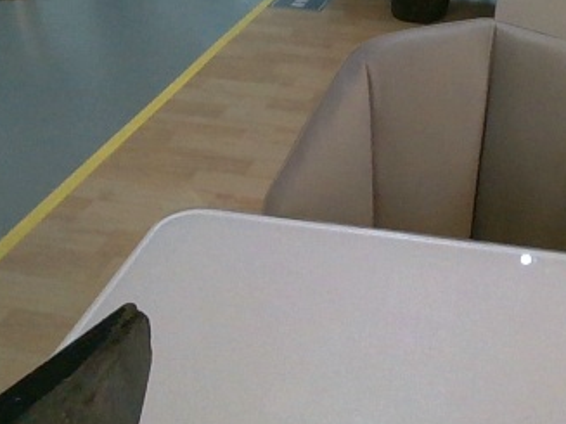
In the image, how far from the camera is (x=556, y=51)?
0.730 metres

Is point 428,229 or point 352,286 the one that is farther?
point 428,229

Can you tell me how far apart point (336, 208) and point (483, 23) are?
27.2 centimetres

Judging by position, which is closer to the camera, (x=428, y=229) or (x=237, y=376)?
(x=237, y=376)

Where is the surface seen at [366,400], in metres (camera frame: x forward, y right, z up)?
(0.552, 0.067, -0.150)

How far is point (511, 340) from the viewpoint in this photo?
600 mm

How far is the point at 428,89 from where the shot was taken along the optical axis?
0.768 meters

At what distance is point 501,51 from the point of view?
0.748m

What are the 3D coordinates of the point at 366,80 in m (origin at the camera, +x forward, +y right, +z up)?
(0.770, 0.094, 0.148)

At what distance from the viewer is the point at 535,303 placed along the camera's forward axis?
25.23 inches

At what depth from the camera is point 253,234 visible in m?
0.773

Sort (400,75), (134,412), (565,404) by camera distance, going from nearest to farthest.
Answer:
(134,412), (565,404), (400,75)

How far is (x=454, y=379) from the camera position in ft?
1.849

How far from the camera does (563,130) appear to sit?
747 mm

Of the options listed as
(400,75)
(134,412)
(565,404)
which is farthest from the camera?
(400,75)

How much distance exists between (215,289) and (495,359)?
27.4 cm

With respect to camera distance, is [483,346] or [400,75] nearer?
[483,346]

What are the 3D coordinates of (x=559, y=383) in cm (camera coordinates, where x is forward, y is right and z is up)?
(55.1, 22.8, -14.2)

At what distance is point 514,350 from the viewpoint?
1.933ft

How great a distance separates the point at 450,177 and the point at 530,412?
1.124 ft

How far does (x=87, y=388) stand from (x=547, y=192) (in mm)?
768

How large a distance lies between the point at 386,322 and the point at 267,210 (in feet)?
0.778

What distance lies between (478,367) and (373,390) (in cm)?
9.4
